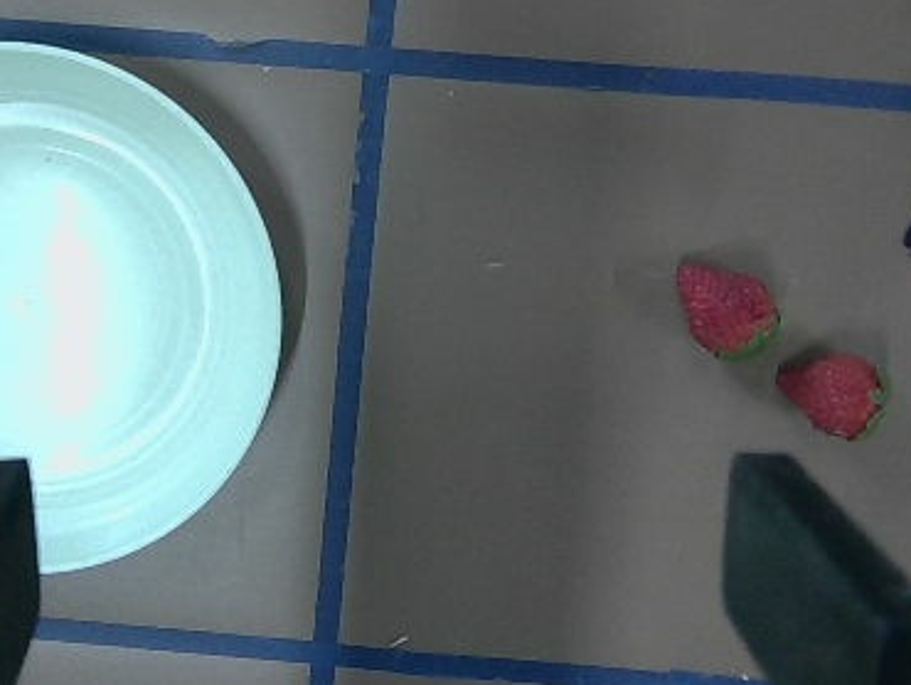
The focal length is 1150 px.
**Question:** Which way, right or left, should a helper shove the strawberry at pixel (x=843, y=393), as seen by the camera, so the gap between it and the gripper grows?
**Answer:** right

**Question:** To spot the plate at pixel (x=11, y=255) near the beginning of an edge-to-edge sweep of the photo, should the sweep begin at the right or left edge?
**Answer:** left

